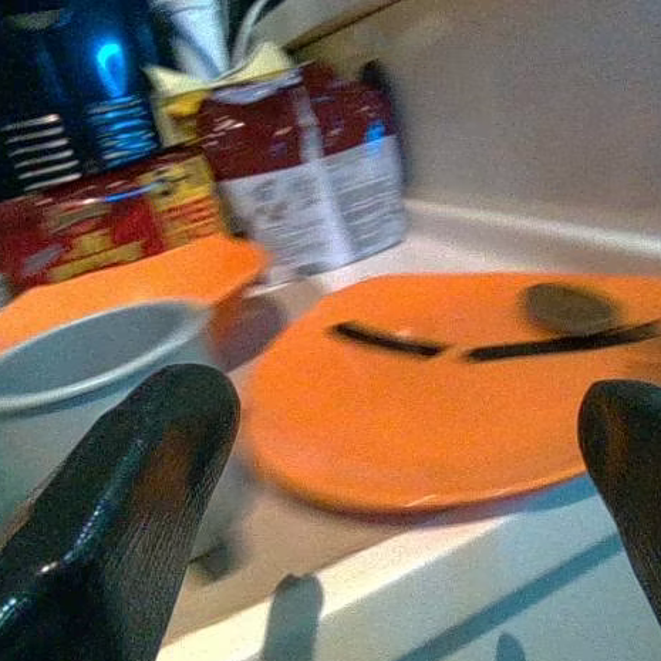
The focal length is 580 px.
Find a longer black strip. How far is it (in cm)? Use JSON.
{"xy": [629, 334], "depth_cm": 27.1}
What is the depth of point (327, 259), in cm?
50.0
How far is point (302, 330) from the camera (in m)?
0.355
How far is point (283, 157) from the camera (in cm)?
46.7
